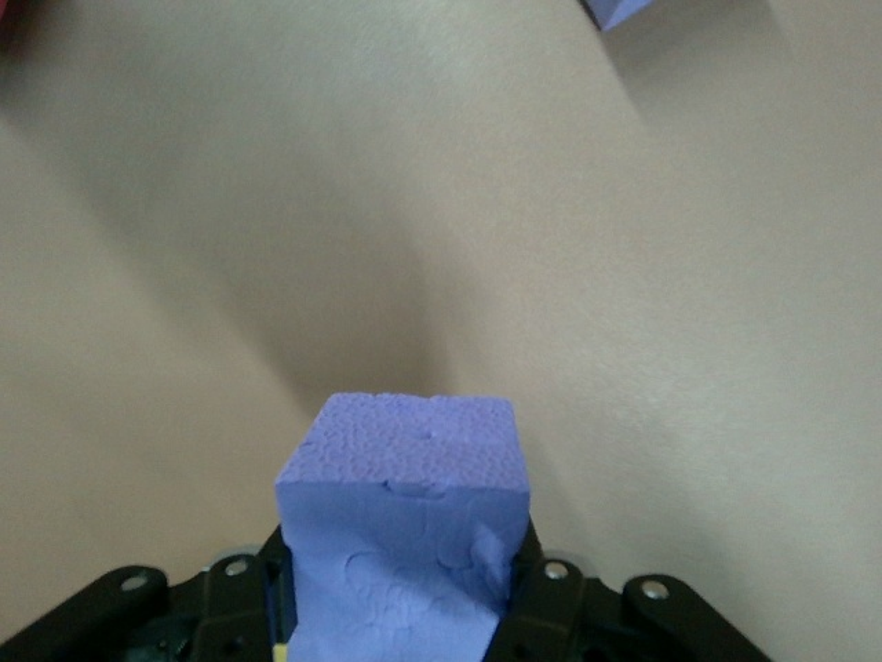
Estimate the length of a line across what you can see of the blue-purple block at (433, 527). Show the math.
Physical size ~ 5.5 cm
Endpoints: (283, 527), (525, 527)
Apparent size = 525 - 283 = 242 px
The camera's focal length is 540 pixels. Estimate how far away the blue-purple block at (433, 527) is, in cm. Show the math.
Distance = focal length * physical size / apparent size = 540 * 5.5 / 242 = 12.3 cm
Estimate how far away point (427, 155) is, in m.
0.22
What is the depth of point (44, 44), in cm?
22.5
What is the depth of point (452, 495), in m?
0.12
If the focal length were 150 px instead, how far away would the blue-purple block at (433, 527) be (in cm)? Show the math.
Distance = focal length * physical size / apparent size = 150 * 5.5 / 242 = 3.4 cm
